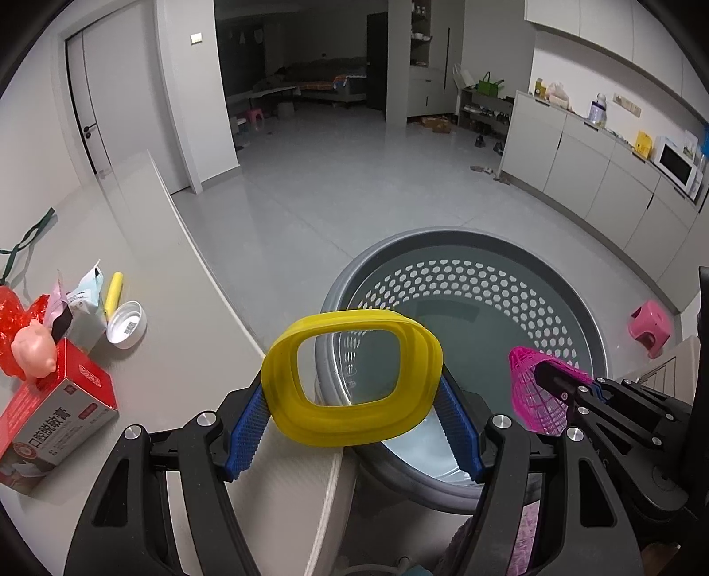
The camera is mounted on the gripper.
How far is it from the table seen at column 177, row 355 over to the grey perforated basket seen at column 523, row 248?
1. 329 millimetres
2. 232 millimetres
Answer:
1.
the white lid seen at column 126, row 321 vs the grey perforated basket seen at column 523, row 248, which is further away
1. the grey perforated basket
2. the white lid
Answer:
1.
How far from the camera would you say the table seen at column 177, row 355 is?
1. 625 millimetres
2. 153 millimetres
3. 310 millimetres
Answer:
2.
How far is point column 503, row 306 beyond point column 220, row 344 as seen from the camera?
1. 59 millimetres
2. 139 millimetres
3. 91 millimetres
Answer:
2.
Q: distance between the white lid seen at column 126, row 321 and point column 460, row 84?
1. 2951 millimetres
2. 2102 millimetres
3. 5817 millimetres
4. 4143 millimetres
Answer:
4.
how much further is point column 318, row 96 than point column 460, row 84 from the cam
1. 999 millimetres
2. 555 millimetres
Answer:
1.
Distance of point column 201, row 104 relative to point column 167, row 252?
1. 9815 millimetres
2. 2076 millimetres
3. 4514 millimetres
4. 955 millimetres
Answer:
2.
